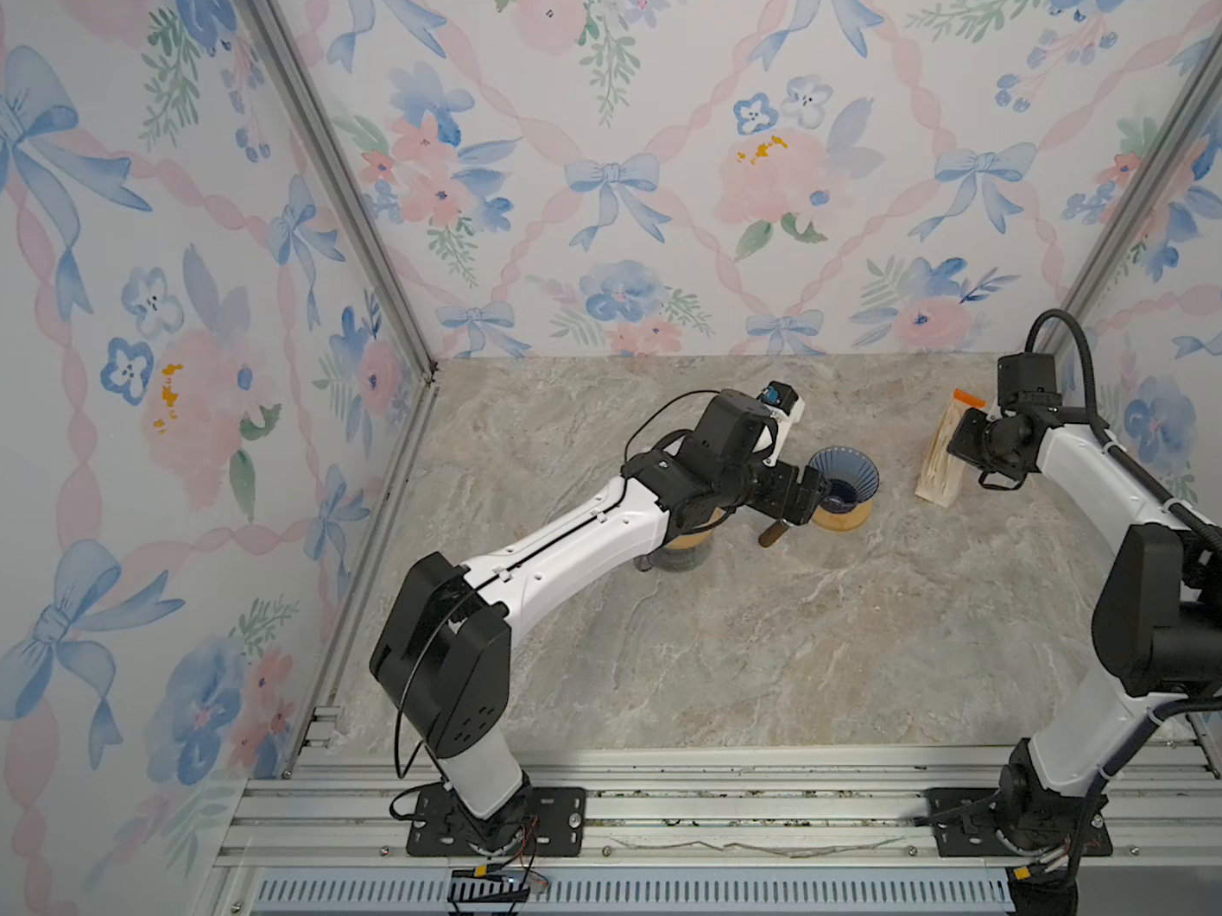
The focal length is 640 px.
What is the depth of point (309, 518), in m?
0.904
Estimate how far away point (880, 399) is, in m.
1.185
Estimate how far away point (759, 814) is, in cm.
76.6
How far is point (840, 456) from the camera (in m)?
0.903
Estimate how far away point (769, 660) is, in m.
0.882
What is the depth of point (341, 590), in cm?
98.3
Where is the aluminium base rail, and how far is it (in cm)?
(666, 834), 74.8 cm
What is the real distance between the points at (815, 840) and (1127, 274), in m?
0.962
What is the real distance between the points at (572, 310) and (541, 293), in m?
0.063
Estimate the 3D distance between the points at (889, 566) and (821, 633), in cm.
15.3
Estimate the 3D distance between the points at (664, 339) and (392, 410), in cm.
51.0
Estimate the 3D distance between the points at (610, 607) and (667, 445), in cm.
36.9
